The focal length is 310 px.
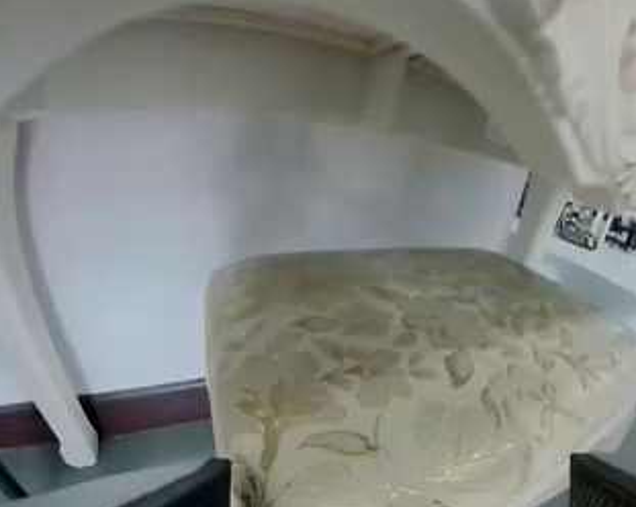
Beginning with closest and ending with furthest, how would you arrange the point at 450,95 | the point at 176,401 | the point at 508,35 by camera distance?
the point at 508,35 < the point at 450,95 < the point at 176,401

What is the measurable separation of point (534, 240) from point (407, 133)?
0.356 meters

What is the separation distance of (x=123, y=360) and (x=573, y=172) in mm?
626

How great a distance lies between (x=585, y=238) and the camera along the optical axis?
4.123m

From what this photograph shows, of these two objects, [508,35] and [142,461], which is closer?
[508,35]

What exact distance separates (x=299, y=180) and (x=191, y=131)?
6.42 inches

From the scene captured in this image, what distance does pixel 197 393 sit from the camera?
1.809ft

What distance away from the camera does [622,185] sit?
0.089 meters

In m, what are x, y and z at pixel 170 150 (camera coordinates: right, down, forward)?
(-0.195, -0.137, 0.412)

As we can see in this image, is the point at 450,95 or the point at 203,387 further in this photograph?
the point at 203,387

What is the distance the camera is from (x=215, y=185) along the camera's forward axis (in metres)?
0.447

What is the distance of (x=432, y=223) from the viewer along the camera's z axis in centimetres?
57.7

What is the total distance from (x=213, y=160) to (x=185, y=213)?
83mm

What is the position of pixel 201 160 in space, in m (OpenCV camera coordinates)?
(-0.158, -0.126, 0.429)

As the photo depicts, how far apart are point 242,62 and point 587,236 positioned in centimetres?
598.0

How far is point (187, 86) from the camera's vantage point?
388mm

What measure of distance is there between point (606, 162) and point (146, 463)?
2.318 feet

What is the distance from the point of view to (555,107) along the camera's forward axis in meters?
0.067

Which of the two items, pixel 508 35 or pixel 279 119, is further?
pixel 279 119

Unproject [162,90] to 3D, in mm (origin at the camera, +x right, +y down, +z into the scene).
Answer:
(-201, -205, 381)

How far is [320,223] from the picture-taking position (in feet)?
1.686

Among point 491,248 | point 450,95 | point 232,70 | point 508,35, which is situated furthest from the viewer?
point 491,248

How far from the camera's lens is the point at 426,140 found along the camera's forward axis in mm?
501
